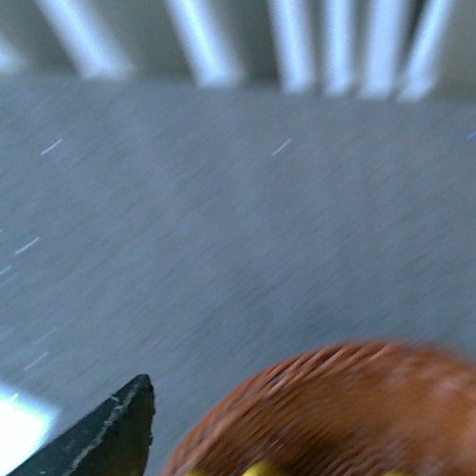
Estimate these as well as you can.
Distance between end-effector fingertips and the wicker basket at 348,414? Looks like 193 mm.
